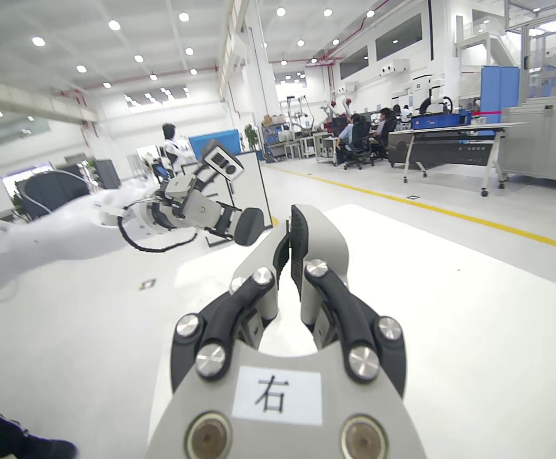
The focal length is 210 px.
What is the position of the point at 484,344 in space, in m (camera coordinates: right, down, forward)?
(0.249, 0.152, 0.226)

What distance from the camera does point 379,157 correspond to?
15.479ft

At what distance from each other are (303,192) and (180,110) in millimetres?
5020

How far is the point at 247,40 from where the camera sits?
13.317ft

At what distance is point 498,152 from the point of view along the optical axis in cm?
215.7

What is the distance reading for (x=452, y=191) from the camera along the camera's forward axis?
2.297 metres

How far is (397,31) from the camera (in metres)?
4.937

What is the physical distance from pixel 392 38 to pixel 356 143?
3.483 metres

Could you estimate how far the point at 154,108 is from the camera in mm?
5886

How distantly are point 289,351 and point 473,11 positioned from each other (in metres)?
7.591

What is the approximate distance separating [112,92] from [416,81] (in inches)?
294.32

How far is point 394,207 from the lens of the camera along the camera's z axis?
2.305 metres

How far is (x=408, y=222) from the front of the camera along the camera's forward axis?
1.939 meters

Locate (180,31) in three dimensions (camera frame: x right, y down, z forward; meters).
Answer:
(-2.078, -3.948, 4.038)

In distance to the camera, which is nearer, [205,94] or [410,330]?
[410,330]

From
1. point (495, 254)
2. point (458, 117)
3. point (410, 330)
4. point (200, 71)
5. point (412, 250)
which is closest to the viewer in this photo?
point (410, 330)

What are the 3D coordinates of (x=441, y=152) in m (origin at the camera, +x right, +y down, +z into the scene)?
(2.065, -0.842, 2.522)

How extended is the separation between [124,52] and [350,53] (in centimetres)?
604.3

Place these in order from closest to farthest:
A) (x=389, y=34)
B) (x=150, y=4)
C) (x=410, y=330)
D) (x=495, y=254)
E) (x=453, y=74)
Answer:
(x=410, y=330) → (x=495, y=254) → (x=150, y=4) → (x=453, y=74) → (x=389, y=34)

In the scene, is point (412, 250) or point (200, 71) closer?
point (412, 250)

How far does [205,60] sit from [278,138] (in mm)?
3055

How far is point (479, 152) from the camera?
83.00 inches

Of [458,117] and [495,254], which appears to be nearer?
[495,254]
